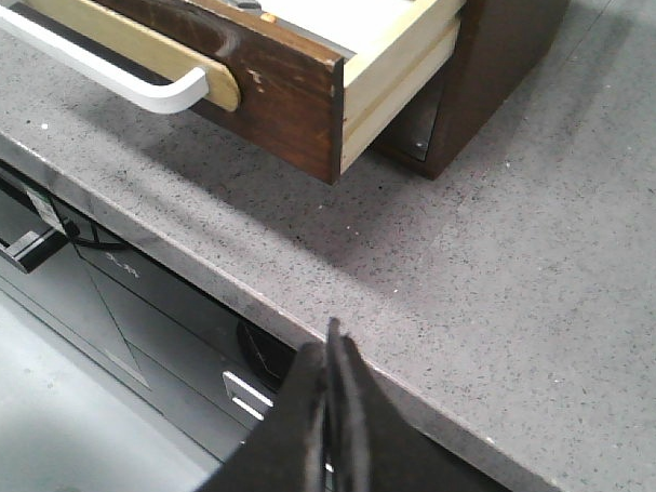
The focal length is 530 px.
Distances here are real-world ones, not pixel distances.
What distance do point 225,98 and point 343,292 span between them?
0.16 metres

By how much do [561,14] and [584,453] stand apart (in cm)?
40.9

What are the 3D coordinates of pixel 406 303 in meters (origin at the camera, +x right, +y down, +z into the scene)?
(0.055, 0.040, 0.370)

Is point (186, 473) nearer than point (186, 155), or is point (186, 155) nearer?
point (186, 155)

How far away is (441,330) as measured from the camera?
0.36 meters

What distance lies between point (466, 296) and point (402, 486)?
1.058ft

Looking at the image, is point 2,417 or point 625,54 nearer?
point 625,54

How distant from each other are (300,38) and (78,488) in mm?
1163

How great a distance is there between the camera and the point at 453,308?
0.37 metres

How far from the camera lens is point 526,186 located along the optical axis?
44.4 cm

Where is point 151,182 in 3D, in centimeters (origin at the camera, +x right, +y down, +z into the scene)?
(-14.2, -5.1, 42.8)

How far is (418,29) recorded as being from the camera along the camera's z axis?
0.28 metres

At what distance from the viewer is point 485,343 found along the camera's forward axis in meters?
0.35

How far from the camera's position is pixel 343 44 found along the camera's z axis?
0.34 meters

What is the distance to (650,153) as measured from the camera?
47.8cm

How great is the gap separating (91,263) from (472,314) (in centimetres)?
47.4

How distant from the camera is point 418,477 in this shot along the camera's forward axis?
0.07 meters

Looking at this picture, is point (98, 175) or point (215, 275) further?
point (98, 175)

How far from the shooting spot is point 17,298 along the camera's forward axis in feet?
4.22

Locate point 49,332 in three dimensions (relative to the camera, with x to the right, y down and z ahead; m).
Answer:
(-0.683, 0.211, 1.308)

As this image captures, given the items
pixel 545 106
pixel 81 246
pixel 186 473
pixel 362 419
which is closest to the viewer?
pixel 362 419

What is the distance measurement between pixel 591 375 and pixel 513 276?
82 millimetres

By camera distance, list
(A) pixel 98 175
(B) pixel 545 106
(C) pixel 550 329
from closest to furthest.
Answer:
(C) pixel 550 329, (A) pixel 98 175, (B) pixel 545 106
